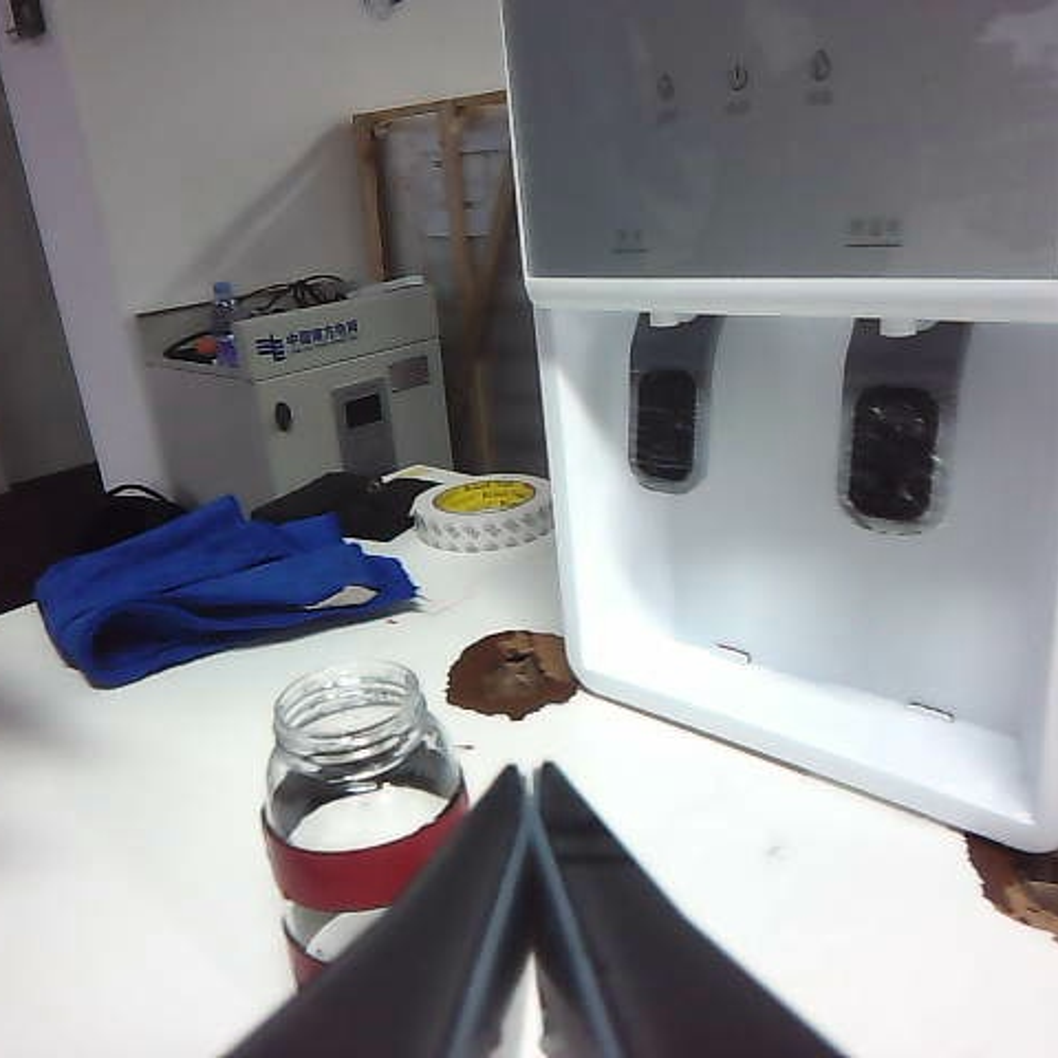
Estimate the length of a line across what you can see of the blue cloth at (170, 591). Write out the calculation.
Physical span ≈ 19.2 cm
Opposite edges: (46, 626), (345, 542)
Span in the image = sqrt((345 - 46)^2 + (626 - 542)^2) = 311 px
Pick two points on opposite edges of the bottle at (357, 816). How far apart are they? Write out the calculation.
Physical span ≈ 5.9 cm
Opposite edges: (264, 836), (465, 794)
Span in the image = sqrt((465 - 264)^2 + (836 - 794)^2) = 205 px
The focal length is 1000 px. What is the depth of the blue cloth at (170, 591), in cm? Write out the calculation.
Distance = focal length * physical span / span in the image = 1000 * 19.2 / 311 = 61.7 cm
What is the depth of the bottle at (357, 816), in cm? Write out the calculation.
Distance = focal length * physical span / span in the image = 1000 * 5.9 / 205 = 28.8 cm
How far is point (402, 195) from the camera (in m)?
2.18
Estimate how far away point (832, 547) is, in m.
0.44
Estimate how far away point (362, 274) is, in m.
2.28
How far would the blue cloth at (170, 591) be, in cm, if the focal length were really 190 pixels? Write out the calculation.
Distance = focal length * physical span / span in the image = 190 * 19.2 / 311 = 11.7 cm
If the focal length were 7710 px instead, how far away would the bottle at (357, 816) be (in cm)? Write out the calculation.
Distance = focal length * physical span / span in the image = 7710 * 5.9 / 205 = 221.9 cm
